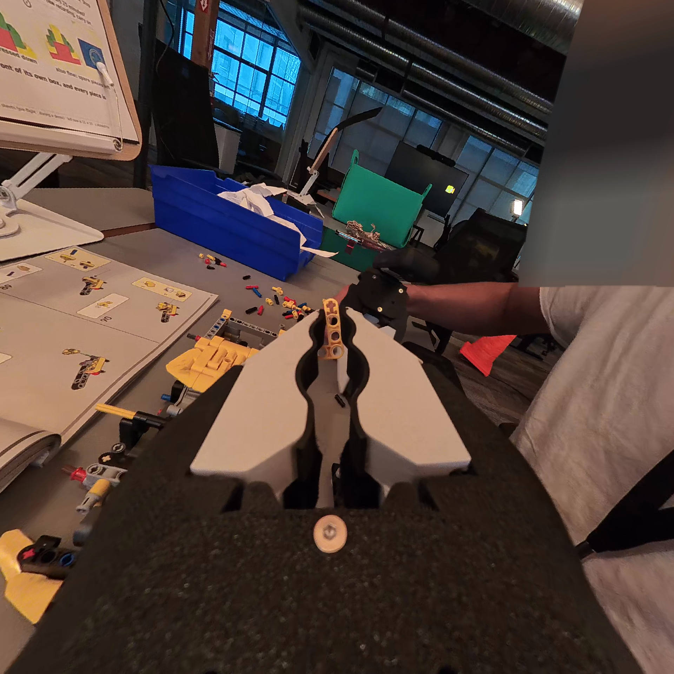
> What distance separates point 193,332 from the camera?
0.332 m.
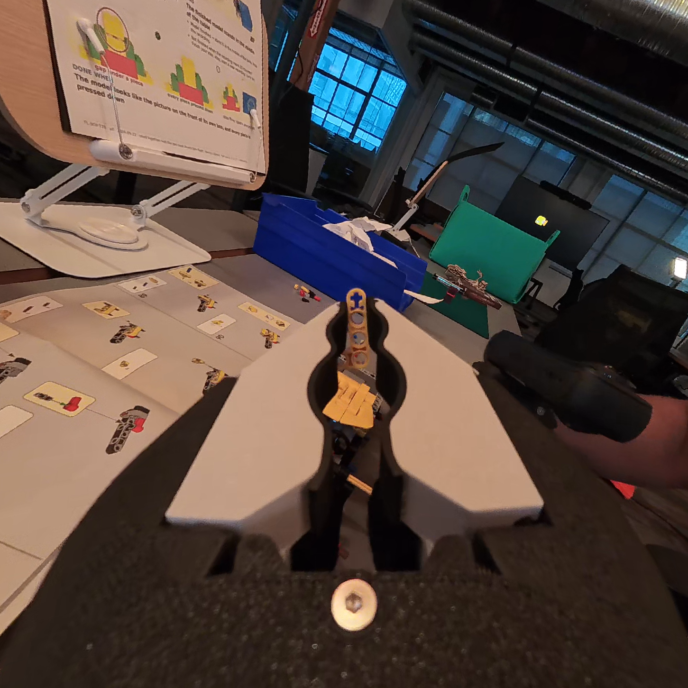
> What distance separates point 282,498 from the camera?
0.068 m.
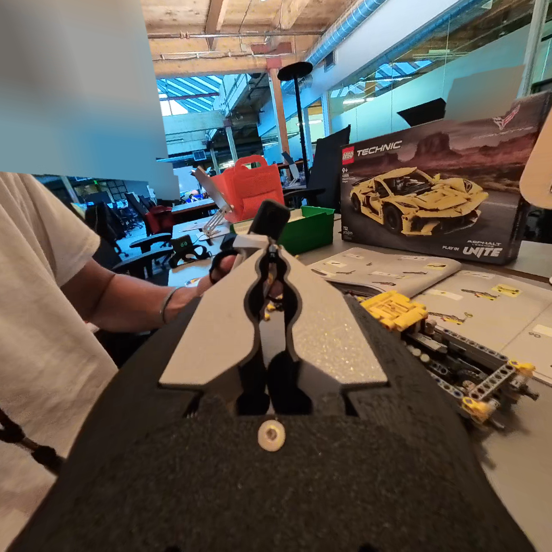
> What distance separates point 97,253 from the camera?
1.051 m.
